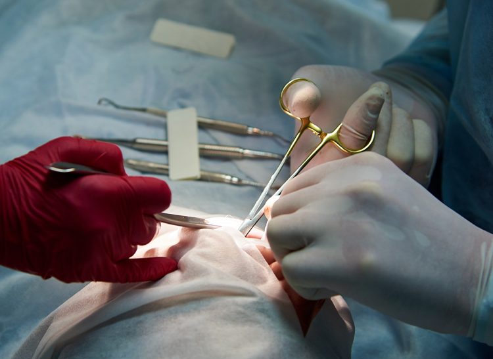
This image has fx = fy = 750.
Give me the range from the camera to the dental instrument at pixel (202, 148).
Roughly 60.2 centimetres.
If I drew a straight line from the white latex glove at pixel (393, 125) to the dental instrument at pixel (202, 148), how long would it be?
About 16.0 centimetres.
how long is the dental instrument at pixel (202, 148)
It comes to about 16.7 centimetres.
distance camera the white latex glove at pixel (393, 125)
Around 52.3 centimetres.
